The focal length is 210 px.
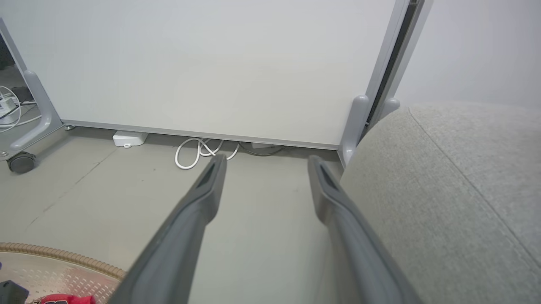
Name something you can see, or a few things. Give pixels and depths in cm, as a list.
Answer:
- grey seat [444, 190]: 16.0 cm

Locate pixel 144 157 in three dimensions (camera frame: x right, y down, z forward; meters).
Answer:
(-0.395, 0.019, 0.656)

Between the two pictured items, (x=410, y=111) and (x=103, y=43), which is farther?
(x=103, y=43)

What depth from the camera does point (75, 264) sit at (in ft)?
0.85

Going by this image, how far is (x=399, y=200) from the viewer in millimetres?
194

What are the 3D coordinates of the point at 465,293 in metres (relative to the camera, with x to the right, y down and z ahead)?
(0.119, 0.085, 0.115)

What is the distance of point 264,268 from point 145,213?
31.3 cm

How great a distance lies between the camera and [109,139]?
71.7 cm

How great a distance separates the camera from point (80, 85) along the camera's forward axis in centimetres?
58.2

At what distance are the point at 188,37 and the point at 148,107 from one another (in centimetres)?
25.1

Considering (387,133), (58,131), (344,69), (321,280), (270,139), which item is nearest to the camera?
(387,133)

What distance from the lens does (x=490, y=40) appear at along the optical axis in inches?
16.32

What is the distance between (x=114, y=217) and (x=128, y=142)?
0.30 m

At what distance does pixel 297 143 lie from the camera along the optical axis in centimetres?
63.8

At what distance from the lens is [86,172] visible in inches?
23.13

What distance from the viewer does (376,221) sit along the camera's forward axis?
22.0cm

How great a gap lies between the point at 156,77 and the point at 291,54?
0.36 meters

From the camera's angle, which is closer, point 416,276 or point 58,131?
point 416,276
